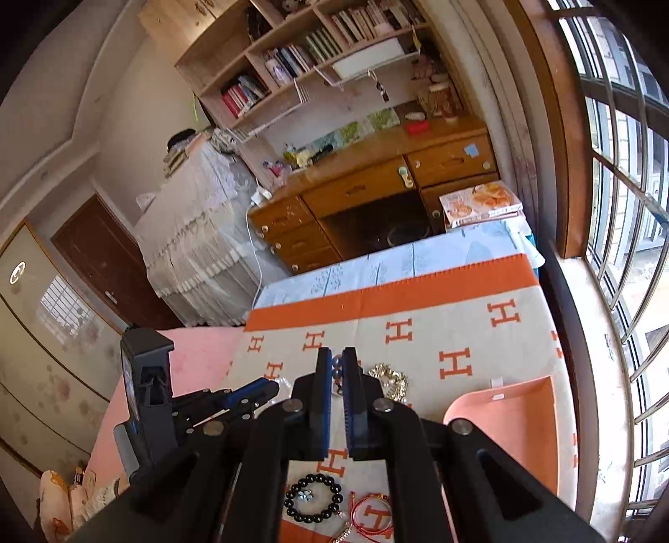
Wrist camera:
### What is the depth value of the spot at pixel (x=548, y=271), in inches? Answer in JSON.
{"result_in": 30.6}

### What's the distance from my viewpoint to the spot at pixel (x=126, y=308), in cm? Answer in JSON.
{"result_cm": 247.3}

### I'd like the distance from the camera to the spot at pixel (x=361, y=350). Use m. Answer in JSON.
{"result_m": 0.425}

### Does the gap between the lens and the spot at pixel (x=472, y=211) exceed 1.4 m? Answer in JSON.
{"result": false}

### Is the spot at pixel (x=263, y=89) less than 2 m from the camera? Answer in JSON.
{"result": true}

